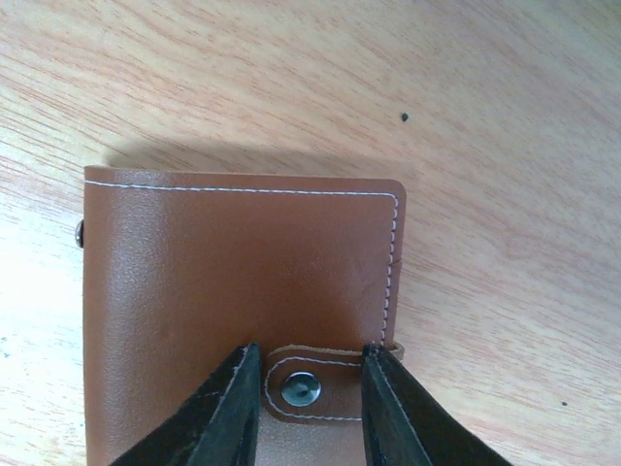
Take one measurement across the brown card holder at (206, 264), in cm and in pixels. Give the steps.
Physical size ≈ 7.6 cm
Edges: (83, 316), (394, 318)
Size in pixels = √((394 - 83)² + (318 - 316)²) = 311 px
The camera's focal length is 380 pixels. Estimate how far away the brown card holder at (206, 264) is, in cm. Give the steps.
Depth = focal length × physical size / size in pixels = 380 × 7.6 / 311 = 9.3 cm
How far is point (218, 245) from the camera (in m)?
0.088
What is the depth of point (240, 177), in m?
0.087
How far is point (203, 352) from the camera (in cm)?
9.2
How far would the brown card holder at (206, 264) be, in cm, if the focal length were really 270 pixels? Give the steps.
Depth = focal length × physical size / size in pixels = 270 × 7.6 / 311 = 6.6 cm
